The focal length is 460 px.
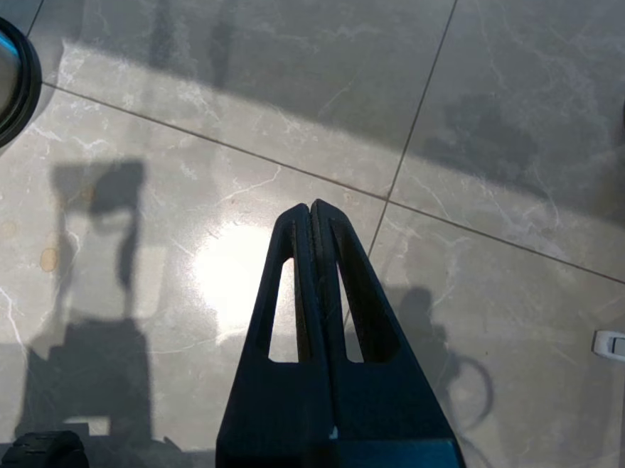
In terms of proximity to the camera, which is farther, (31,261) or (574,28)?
(574,28)

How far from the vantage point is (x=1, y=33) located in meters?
0.61

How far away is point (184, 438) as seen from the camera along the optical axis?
60.3 centimetres

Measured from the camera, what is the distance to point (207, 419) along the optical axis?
60.5 cm

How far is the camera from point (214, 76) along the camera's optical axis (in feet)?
2.16

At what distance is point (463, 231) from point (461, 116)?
0.534ft

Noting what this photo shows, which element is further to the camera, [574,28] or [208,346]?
[574,28]

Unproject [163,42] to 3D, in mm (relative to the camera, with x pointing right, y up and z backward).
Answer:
(-223, 286, -661)

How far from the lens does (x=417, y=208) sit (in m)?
0.64

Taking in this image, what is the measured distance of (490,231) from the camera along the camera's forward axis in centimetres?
64.1

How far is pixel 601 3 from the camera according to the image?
0.68m

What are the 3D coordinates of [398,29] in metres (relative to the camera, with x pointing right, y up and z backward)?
(0.122, 0.297, -0.671)

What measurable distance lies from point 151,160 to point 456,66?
17.99 inches

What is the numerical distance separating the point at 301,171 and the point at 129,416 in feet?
1.36

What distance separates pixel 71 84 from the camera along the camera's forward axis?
2.136 feet

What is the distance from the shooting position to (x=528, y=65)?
668 mm

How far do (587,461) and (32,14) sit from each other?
100.6 cm

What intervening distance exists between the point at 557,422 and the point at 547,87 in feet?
1.49

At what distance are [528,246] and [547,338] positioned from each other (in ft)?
0.41

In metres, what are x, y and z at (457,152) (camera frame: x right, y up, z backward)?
(0.199, 0.114, -0.652)
